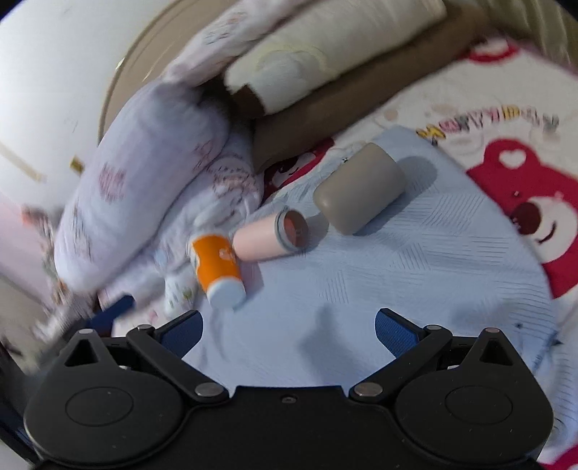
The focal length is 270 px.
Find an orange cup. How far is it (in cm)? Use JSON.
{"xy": [217, 269], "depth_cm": 40.1}
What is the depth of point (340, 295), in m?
0.31
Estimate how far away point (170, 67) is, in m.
0.42
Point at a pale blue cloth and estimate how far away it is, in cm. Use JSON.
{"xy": [397, 275], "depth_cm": 27.1}
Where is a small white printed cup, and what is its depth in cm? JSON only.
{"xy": [177, 293], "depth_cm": 47.5}
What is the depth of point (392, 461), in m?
0.03
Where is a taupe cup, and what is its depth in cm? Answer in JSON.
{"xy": [359, 188], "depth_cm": 29.1}
